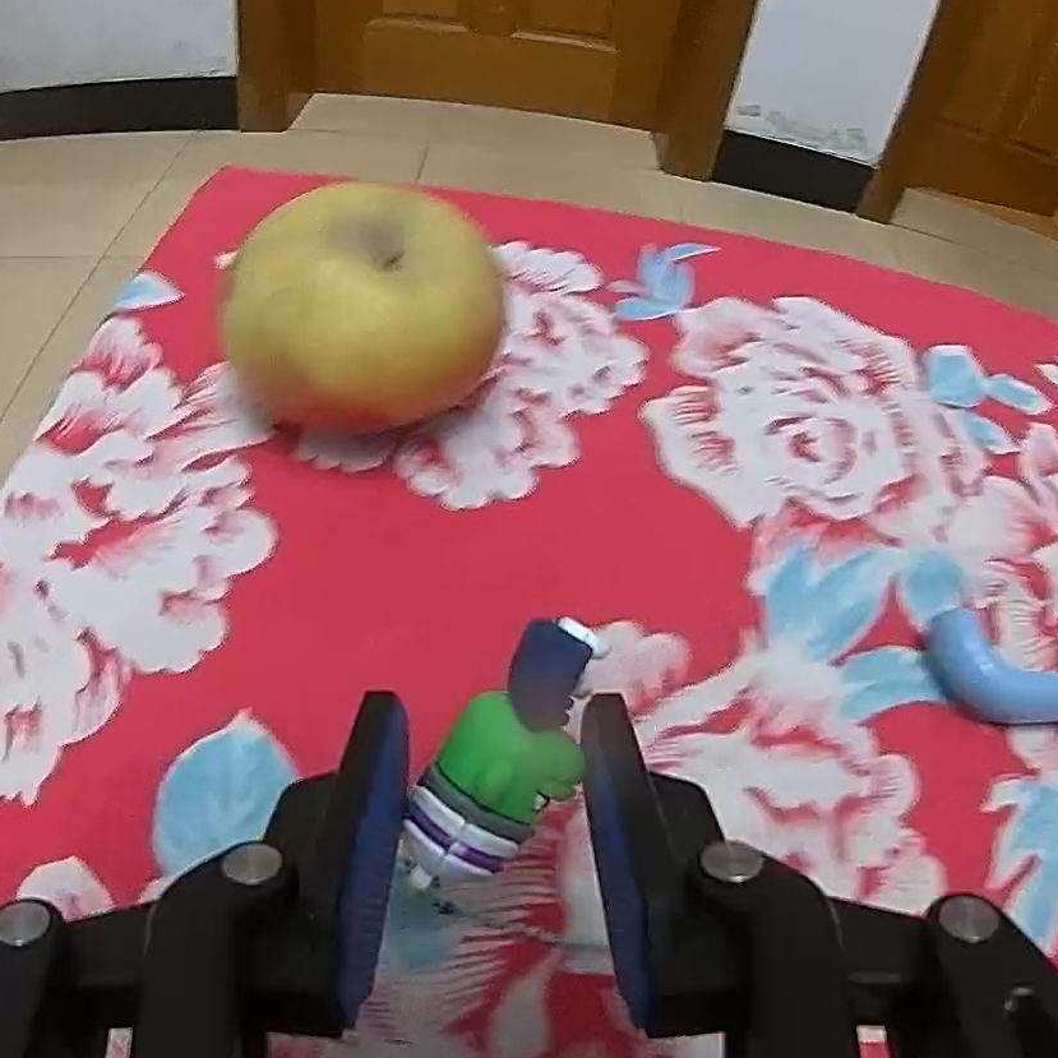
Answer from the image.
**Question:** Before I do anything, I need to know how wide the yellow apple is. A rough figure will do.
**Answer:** Side to side, the width of the yellow apple is about 71 millimeters.

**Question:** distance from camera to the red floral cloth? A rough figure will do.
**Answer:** From where the picture was taken, the red floral cloth is about 234 millimeters away.

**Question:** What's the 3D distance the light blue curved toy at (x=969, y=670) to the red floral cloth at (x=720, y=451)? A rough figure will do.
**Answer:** The distance from the light blue curved toy at (x=969, y=670) to the red floral cloth at (x=720, y=451) is 100 millimeters.

